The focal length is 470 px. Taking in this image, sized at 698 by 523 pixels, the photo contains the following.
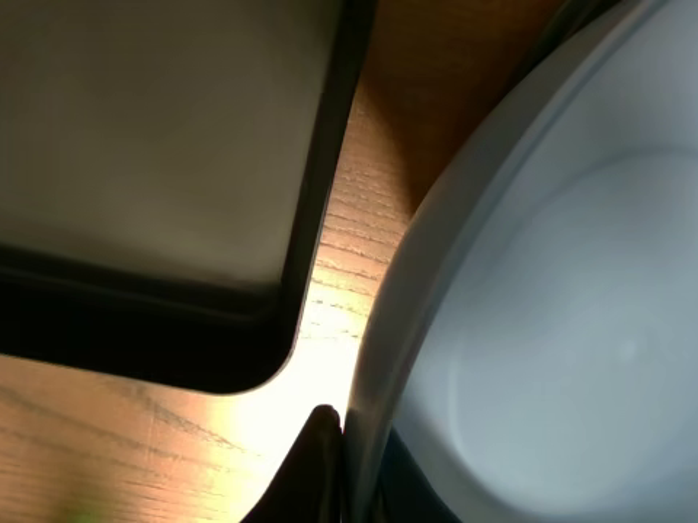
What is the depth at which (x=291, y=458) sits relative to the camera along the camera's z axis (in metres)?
0.070

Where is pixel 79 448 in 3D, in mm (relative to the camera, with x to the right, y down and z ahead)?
(-126, 87, 219)

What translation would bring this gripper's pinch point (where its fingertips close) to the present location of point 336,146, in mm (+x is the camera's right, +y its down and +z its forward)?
(-4, -76, 78)

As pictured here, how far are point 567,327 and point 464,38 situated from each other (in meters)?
0.106

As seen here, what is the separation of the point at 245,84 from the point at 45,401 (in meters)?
0.166

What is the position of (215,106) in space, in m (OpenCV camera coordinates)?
(-0.047, -0.055, 0.166)

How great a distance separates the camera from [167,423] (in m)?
0.215

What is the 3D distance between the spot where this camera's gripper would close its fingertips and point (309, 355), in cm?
11.1

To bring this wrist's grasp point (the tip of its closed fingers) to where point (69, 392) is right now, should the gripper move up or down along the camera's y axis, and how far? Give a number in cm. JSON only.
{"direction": "down", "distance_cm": 2.5}

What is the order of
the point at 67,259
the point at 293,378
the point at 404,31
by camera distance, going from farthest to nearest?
the point at 293,378 > the point at 67,259 > the point at 404,31

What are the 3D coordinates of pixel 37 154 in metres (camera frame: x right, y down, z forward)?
(-0.113, -0.039, 0.170)

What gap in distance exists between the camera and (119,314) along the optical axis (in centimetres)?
18.6

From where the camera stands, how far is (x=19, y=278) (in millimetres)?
185

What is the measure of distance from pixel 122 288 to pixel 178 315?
24mm

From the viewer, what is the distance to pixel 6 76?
16.1 centimetres

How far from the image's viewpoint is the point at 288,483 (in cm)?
6.2

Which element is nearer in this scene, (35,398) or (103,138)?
(103,138)

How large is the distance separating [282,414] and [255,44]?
6.05 inches

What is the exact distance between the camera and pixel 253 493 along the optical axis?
230 millimetres

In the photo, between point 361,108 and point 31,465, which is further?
point 31,465

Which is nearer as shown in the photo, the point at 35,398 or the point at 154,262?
the point at 154,262

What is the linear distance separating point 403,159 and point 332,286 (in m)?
0.058

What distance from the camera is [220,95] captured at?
0.541 ft

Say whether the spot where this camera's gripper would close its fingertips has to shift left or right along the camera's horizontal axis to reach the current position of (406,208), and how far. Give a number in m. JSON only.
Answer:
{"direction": "right", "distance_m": 0.023}

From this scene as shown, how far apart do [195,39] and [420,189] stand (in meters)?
0.095

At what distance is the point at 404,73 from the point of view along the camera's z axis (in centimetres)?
16.6

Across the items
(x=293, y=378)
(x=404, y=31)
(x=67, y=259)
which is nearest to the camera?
(x=404, y=31)
